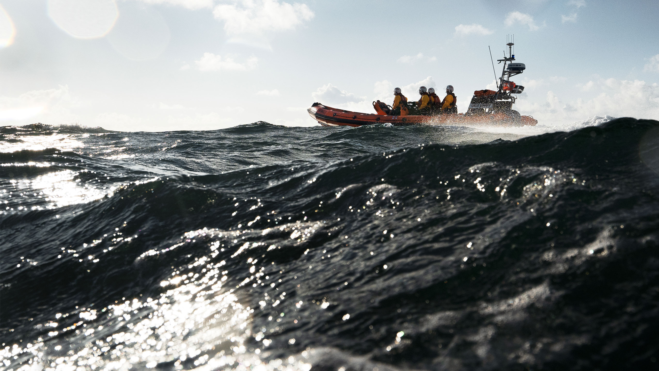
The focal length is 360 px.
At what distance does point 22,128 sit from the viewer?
17.3 m

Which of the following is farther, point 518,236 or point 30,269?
point 30,269

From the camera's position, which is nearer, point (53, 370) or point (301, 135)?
point (53, 370)

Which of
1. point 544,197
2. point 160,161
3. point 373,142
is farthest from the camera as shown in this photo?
point 373,142

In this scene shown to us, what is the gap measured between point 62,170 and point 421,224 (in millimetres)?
6096

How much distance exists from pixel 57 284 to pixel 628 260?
330 cm

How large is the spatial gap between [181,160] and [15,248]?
493 centimetres

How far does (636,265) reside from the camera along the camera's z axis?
4.76 ft

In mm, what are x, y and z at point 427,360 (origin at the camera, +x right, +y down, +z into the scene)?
(334, 592, 1227)

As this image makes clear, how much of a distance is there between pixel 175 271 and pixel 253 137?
38.4 ft

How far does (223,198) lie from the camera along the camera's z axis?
3428 mm

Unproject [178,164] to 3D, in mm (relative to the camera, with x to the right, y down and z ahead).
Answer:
(-3075, -431, 7355)

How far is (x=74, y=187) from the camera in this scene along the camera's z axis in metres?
4.85

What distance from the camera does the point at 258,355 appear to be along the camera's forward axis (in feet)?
4.67

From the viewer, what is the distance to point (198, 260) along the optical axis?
2438 millimetres

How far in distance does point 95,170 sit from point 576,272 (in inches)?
257

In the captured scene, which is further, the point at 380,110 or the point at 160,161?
the point at 380,110

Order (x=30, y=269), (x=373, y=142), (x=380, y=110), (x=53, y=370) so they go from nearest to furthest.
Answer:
(x=53, y=370) → (x=30, y=269) → (x=373, y=142) → (x=380, y=110)

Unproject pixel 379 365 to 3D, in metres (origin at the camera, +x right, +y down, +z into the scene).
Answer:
(0.17, 0.62, 1.25)

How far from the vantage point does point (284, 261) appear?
2232 millimetres

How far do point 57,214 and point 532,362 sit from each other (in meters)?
4.42

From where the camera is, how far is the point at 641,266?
4.74 feet

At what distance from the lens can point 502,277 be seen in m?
1.57
